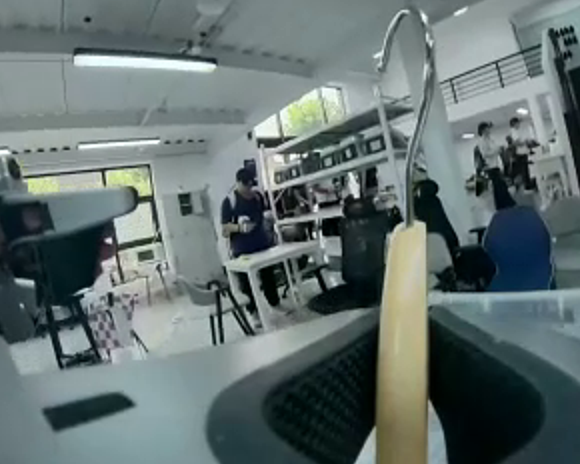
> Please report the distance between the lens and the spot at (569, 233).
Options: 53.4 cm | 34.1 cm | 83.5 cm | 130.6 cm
130.6 cm
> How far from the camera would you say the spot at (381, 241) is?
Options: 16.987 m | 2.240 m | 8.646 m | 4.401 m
2.240 m
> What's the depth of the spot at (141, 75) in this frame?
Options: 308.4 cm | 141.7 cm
308.4 cm
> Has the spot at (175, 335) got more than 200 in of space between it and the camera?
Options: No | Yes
No
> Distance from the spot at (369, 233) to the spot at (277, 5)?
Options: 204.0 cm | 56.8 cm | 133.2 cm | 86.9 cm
204.0 cm
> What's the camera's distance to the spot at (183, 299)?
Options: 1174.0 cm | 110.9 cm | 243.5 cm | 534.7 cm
534.7 cm
